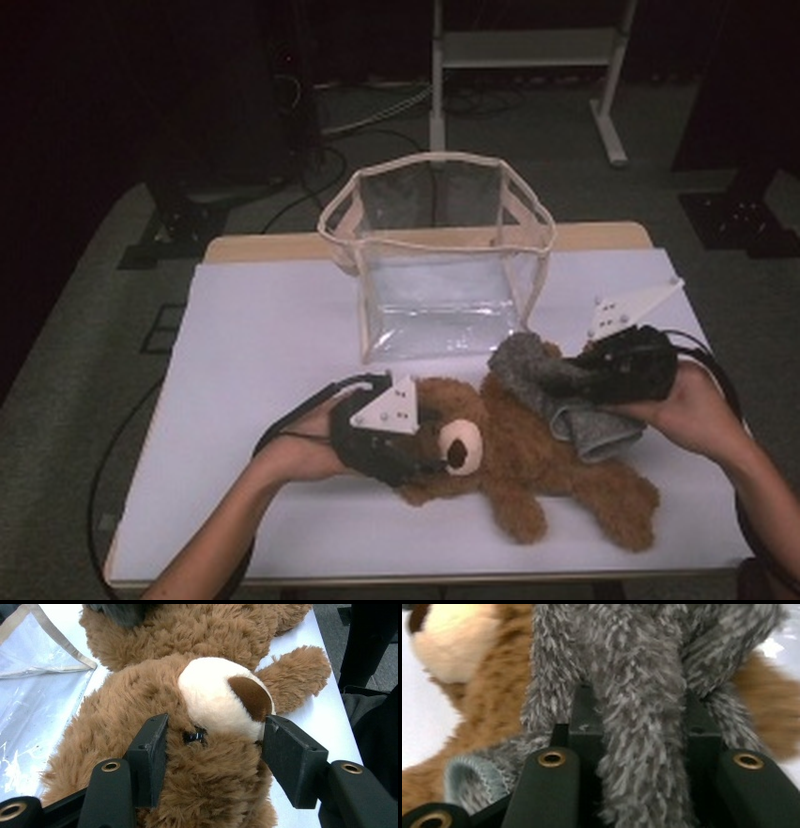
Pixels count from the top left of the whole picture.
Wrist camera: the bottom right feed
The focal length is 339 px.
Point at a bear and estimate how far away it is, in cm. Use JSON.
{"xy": [477, 634], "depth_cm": 17.7}
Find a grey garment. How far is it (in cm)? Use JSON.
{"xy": [656, 650], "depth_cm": 8.1}
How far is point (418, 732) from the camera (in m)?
0.24
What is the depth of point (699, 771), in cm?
7.8
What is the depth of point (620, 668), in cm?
7.9
